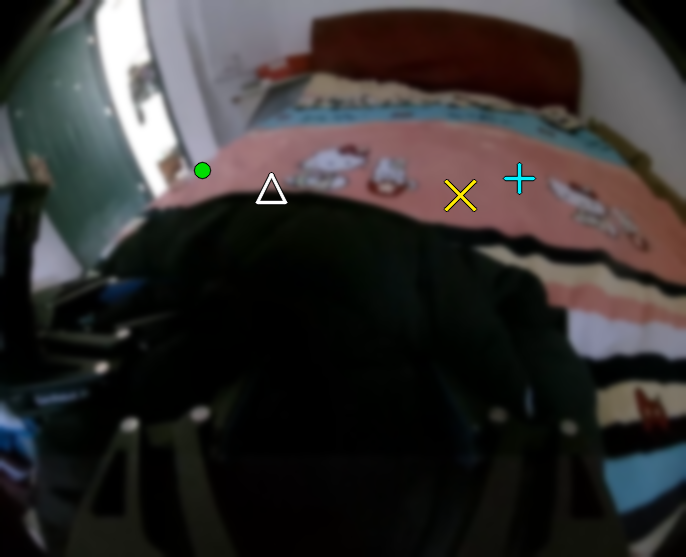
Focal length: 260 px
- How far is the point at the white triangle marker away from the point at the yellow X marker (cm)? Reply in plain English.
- They're about 32.9 cm apart.
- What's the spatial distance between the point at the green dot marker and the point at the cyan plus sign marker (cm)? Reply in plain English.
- About 78.8 cm.
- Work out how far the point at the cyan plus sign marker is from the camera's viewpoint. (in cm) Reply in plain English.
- Around 41.6 cm.
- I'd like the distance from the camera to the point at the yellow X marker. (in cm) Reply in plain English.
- 38.4 cm from the camera.
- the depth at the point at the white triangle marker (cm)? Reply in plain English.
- It's about 44.2 cm away.
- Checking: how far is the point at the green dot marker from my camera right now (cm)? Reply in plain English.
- That's 60.6 cm.
